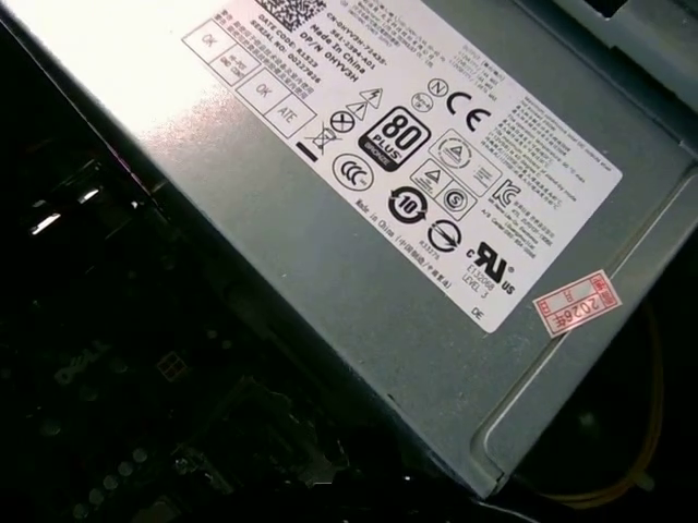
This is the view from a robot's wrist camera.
(1) how far between pixel (213, 453) and the grey power supply located at (359, 272)
A) 21.9 cm
B) 15.5 cm
C) 31.0 cm
Solution: B
(2) Which sits closer to the camera, pixel (26, 150) or pixel (399, 74), in this frame?
A) pixel (26, 150)
B) pixel (399, 74)
Solution: B
(3) Where along the depth axis is pixel (201, 253), counting from the camera?
A) 31.4 cm
B) 21.7 cm
Solution: B
(4) Figure out whether pixel (213, 453) or pixel (372, 242) is nearer the camera.
A) pixel (372, 242)
B) pixel (213, 453)
Solution: A
(5) Please estimate how far pixel (372, 242) lies from pixel (399, 74).
A) 3.4 cm
B) 5.2 cm
Solution: A
(6) Depth reading at the grey power supply located at (359, 272)?
A) 20.8 cm
B) 12.2 cm
C) 7.2 cm
D) 4.2 cm
Solution: C
